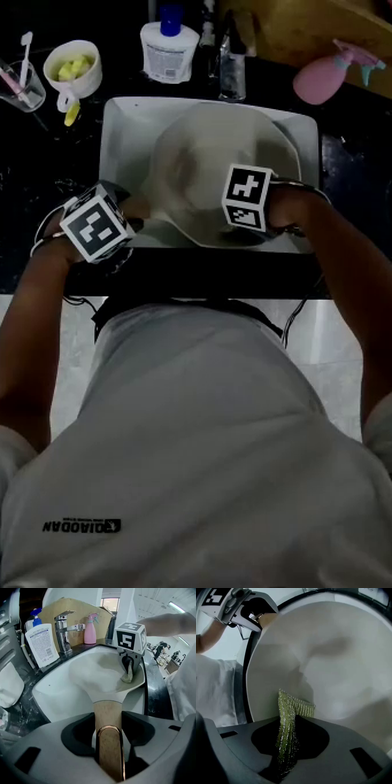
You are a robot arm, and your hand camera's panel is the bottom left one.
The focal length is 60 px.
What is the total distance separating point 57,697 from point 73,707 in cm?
7.6

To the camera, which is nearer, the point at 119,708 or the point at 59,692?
the point at 119,708

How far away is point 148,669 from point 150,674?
0.030 meters

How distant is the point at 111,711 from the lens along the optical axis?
0.092 m

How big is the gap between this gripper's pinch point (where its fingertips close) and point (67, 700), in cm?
14.8

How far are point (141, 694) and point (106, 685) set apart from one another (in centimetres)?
15.2

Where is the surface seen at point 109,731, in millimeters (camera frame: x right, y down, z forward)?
(15, 66, 72)

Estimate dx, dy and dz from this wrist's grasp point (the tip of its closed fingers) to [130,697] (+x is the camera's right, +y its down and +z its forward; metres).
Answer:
(0.061, -0.021, 0.029)

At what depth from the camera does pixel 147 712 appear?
0.085m

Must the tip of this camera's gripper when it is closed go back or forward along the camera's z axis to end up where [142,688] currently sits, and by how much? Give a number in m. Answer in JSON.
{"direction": "forward", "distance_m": 0.037}

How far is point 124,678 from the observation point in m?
0.252

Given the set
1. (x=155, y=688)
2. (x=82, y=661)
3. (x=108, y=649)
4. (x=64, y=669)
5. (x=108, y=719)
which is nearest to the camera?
(x=108, y=719)

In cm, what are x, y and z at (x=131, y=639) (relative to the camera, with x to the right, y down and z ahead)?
(8.0, -11.8, 10.6)

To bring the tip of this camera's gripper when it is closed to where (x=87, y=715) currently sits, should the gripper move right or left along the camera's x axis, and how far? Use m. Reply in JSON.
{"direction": "left", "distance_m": 0.039}

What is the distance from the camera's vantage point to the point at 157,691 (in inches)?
4.35

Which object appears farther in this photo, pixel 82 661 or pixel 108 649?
pixel 108 649

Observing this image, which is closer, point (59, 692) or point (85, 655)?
point (59, 692)

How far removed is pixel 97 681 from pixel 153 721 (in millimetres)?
252

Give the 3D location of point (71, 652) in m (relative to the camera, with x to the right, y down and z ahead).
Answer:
(-0.130, -0.155, 0.246)

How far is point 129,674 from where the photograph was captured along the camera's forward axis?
219 millimetres

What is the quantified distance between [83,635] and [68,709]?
1.426 ft

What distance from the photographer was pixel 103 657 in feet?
1.031

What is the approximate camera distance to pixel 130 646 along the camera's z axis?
0.416ft

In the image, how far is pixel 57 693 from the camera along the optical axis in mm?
200

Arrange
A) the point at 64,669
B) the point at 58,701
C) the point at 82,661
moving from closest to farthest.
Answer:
1. the point at 58,701
2. the point at 64,669
3. the point at 82,661

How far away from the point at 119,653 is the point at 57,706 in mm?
296

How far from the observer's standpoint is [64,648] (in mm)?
230
